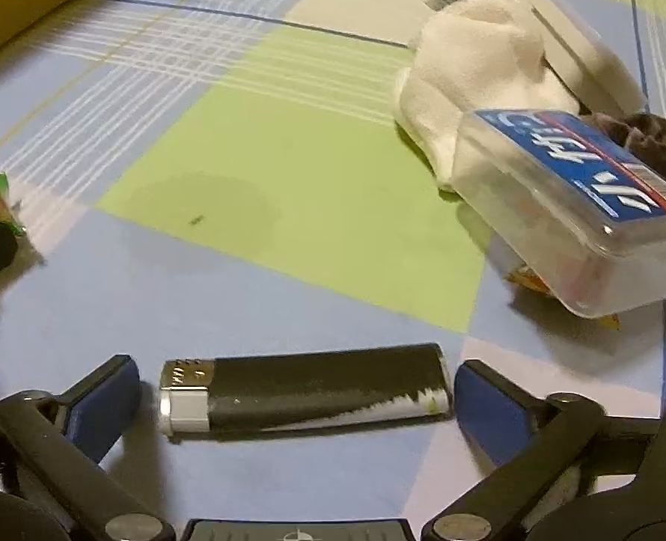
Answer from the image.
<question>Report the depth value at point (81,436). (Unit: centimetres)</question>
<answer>10.0 centimetres</answer>
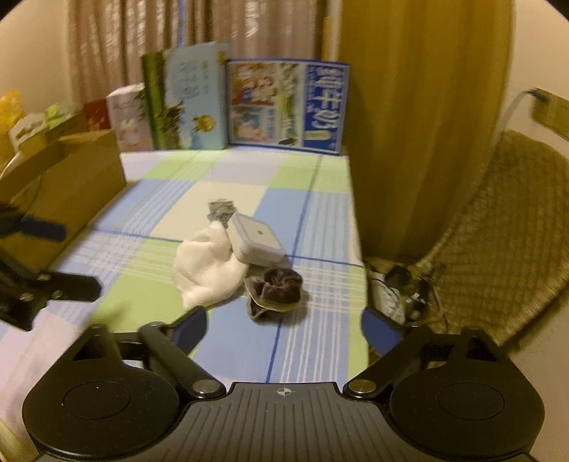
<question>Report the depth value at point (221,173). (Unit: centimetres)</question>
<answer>52.2 centimetres</answer>
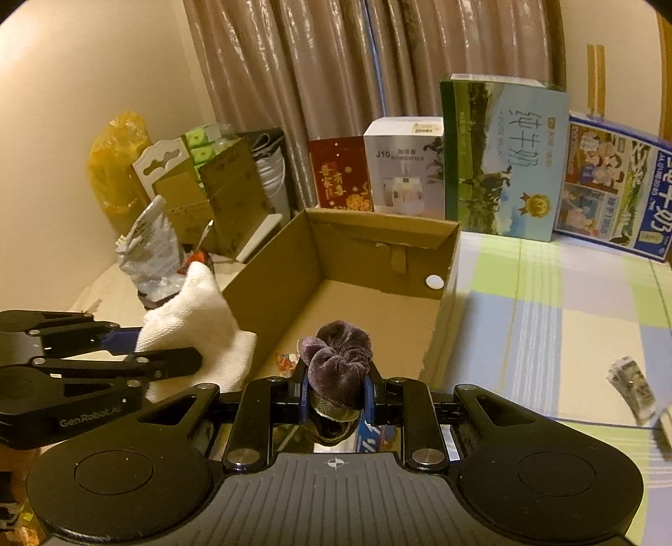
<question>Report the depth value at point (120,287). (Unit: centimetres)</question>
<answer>116.6 centimetres</answer>
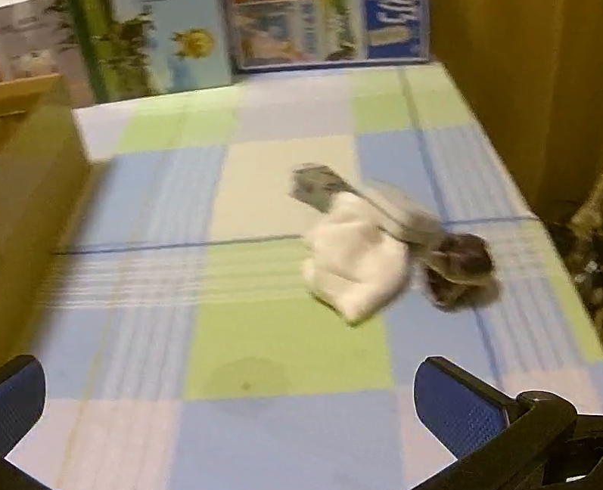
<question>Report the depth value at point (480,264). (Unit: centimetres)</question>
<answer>42.6 centimetres</answer>
